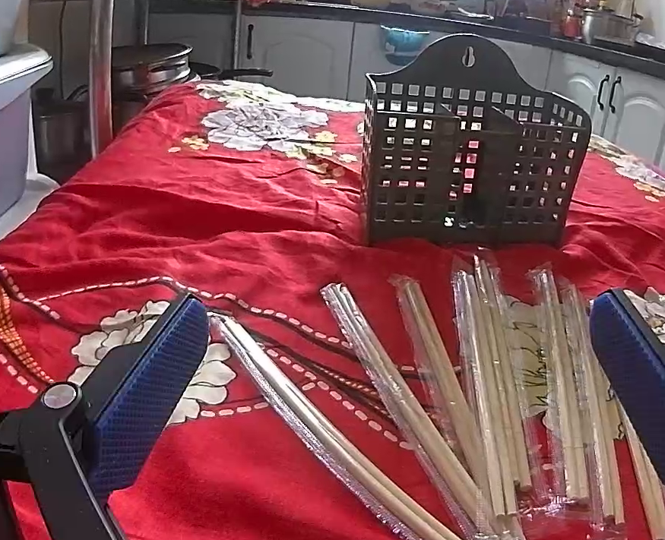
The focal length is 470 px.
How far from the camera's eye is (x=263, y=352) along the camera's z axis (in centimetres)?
25.2

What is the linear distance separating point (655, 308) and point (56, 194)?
20.23 inches

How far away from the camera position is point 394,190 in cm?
34.5

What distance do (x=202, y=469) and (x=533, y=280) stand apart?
0.256 meters

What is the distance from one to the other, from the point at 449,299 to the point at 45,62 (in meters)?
0.456

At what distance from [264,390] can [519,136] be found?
254mm

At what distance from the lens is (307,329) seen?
275 mm

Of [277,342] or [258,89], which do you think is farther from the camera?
[258,89]

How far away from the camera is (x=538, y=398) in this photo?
0.227 m

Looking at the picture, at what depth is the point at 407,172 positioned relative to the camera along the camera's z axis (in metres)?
0.337

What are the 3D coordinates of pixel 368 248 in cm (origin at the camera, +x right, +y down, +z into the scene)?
(2.7, -1.6, 35.2)

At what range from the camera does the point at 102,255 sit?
317 mm

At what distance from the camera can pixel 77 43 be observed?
1.004 m

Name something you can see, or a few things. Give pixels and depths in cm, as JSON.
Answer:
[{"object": "red floral tablecloth", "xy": [211, 213], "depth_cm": 37.2}, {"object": "dark grid utensil holder", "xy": [469, 161], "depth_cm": 34.7}]

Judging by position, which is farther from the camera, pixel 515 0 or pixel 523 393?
pixel 515 0

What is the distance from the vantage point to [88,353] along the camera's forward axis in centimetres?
23.1

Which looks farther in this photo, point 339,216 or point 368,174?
point 339,216

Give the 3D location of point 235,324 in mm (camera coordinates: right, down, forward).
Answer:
(-56, 33, 267)
